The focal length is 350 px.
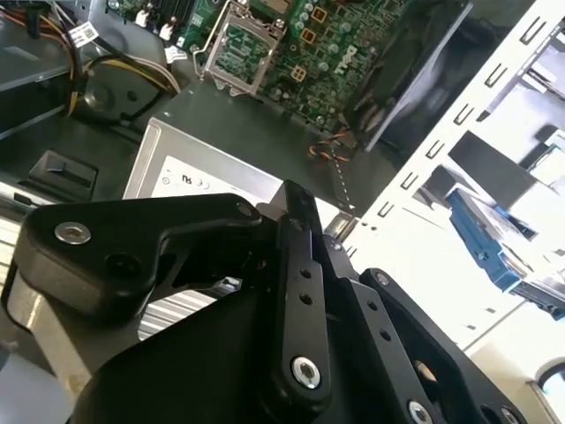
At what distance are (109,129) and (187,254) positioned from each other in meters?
0.317

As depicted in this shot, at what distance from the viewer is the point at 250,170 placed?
8.51 inches

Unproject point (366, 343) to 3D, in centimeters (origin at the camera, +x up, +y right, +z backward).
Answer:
(-2.9, 1.9, -7.7)

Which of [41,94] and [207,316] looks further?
[41,94]

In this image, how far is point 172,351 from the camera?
63 millimetres

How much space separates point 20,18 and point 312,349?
0.358m

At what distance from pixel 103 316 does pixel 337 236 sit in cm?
18.2

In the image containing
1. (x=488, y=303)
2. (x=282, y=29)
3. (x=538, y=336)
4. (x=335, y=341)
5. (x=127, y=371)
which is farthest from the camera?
(x=538, y=336)

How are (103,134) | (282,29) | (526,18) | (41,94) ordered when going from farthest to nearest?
1. (103,134)
2. (282,29)
3. (41,94)
4. (526,18)

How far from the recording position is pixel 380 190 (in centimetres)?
21.0

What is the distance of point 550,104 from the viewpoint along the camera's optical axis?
13.38 inches

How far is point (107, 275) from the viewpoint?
6.6 centimetres

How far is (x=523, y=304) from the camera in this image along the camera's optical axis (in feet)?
1.621

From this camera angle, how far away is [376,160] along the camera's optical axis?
24.3 cm

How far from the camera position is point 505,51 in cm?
16.5

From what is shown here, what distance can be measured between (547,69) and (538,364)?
218.4 centimetres

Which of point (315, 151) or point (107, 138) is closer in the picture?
point (315, 151)

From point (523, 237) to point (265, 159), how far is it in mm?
299

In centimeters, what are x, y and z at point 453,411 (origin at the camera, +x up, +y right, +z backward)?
(-4.5, 3.8, -7.7)

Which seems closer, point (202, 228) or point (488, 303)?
point (202, 228)

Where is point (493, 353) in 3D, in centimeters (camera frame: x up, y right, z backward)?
(-76.8, 114.3, -186.3)

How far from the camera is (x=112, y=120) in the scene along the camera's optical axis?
353 millimetres

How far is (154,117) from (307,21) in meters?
0.175
